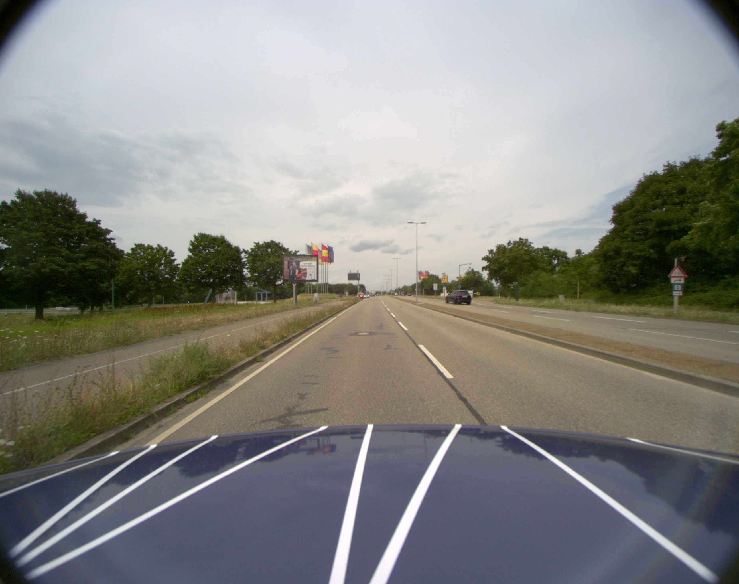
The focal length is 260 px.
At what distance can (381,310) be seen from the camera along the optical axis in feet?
80.7

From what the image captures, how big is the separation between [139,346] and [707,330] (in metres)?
21.9

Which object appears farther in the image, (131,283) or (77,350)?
(131,283)

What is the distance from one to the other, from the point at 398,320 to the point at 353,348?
7.65 m

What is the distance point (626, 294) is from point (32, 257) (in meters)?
60.4

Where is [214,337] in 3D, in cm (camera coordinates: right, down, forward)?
(-572, 156, 948)

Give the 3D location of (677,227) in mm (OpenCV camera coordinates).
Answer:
(23828, -5253, 20181)

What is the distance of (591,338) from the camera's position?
345 inches

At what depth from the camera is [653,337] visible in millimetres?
9089

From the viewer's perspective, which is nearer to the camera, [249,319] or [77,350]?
[77,350]

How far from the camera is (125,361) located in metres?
6.31

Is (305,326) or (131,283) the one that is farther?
(131,283)

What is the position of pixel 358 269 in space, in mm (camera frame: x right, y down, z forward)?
(-2686, -5469, 55495)

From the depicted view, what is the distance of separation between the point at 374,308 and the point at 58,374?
22.4m

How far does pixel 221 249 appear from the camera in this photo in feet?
152

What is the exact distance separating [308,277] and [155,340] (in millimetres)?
18732

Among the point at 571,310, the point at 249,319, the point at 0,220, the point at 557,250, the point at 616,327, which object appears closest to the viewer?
the point at 616,327

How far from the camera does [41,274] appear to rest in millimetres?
26209

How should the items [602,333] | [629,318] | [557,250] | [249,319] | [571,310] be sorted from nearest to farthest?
1. [602,333]
2. [249,319]
3. [629,318]
4. [571,310]
5. [557,250]

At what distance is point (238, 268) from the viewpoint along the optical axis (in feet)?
162

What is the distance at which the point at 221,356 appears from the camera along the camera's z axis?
17.5 feet

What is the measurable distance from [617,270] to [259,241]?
173ft

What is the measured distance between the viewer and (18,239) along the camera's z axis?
84.7 feet
